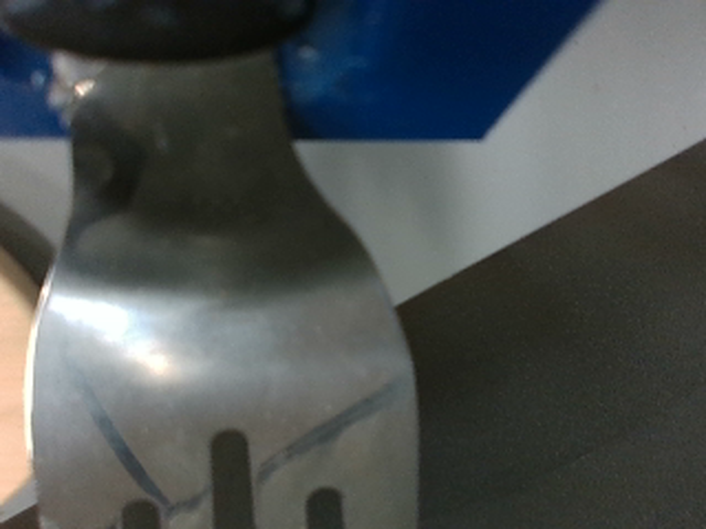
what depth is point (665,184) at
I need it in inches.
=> 16.9 inches
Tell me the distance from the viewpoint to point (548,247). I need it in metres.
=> 0.426 metres
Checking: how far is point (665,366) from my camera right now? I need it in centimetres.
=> 32.3 centimetres
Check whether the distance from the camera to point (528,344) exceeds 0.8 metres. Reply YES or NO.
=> NO
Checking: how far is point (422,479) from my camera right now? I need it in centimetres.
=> 33.1 centimetres
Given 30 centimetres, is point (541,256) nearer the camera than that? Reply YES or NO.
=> NO
